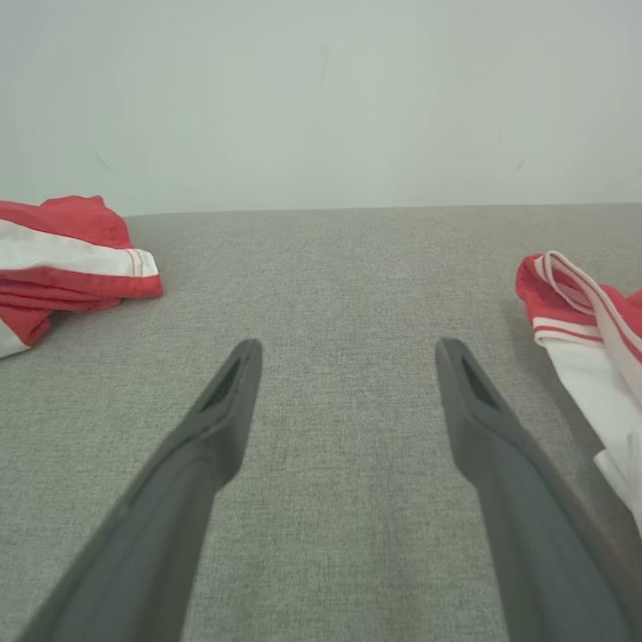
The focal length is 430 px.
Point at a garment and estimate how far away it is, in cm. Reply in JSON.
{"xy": [0, 261], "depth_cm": 24.2}
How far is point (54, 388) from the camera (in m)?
0.24
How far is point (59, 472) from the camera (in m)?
0.20
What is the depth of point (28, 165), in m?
0.60
